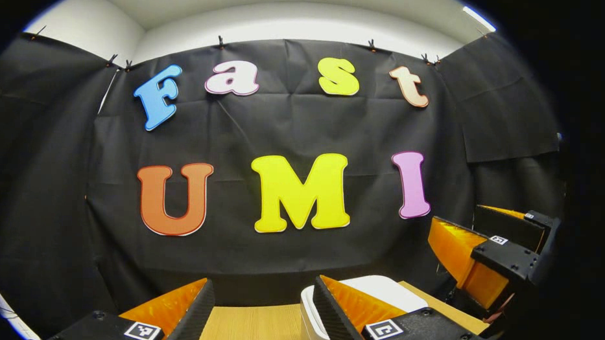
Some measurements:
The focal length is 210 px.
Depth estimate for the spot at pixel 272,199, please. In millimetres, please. 649
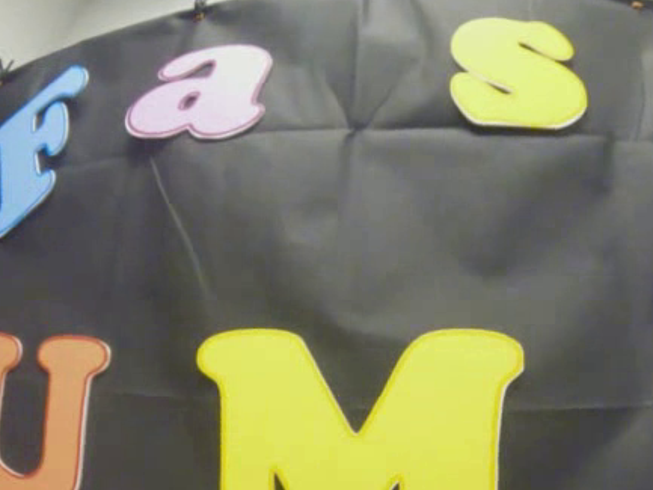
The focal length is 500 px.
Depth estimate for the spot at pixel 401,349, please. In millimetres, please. 471
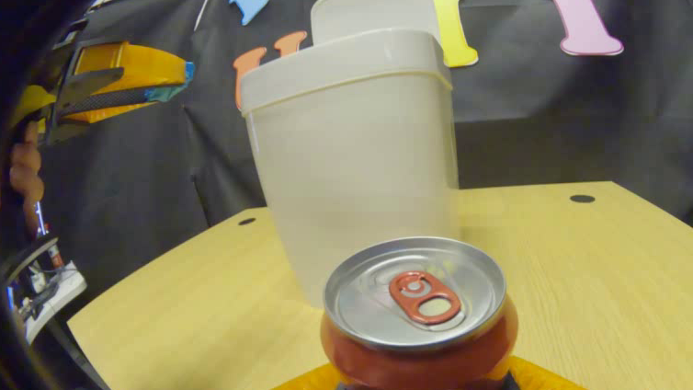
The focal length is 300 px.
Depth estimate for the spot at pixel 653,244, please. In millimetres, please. 230
